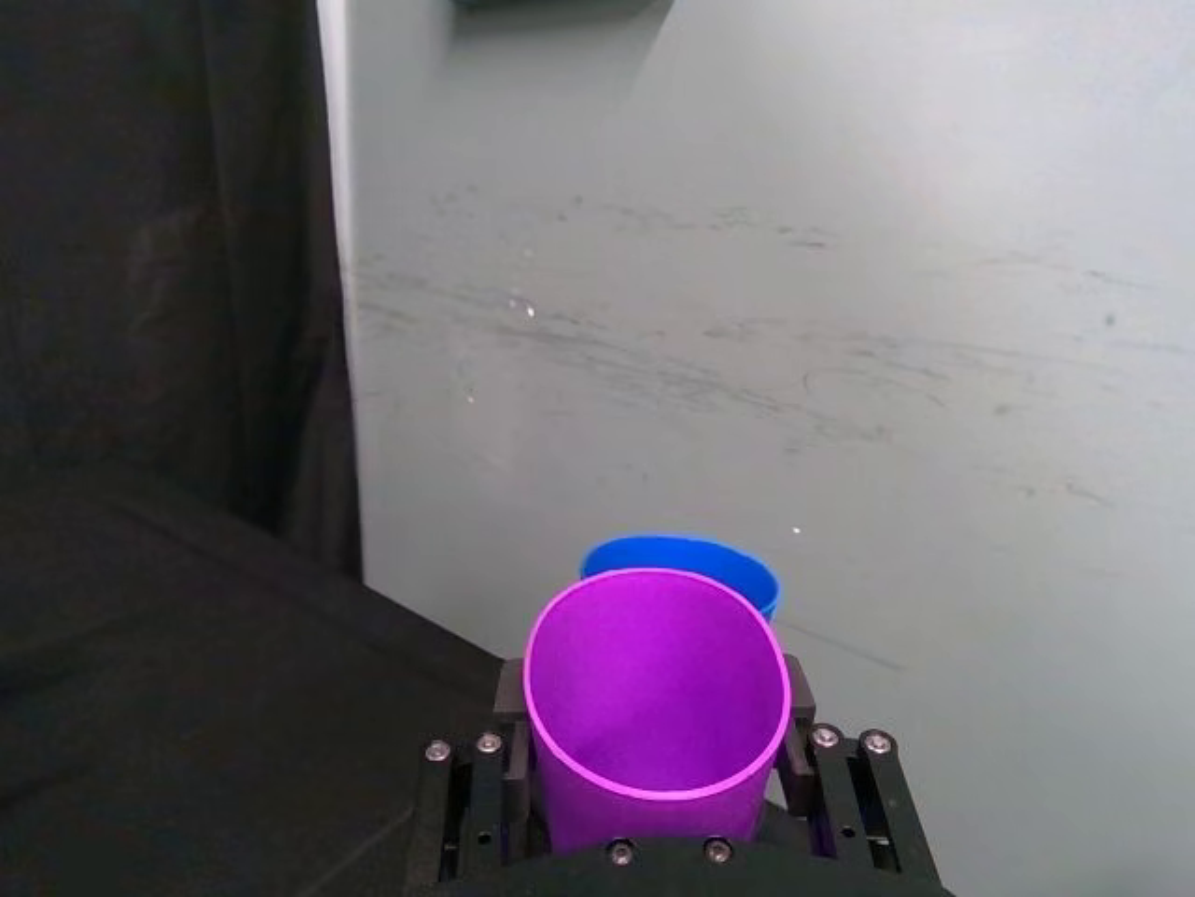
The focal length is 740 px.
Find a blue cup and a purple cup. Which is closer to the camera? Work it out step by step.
Blue cup: pixel (719, 561), depth ≈ 26.4 cm
Purple cup: pixel (658, 692), depth ≈ 17.2 cm
Depths: 17.2 < 26.4
Answer: purple cup
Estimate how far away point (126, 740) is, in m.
0.387
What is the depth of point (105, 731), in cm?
39.2
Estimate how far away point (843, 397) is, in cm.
58.9
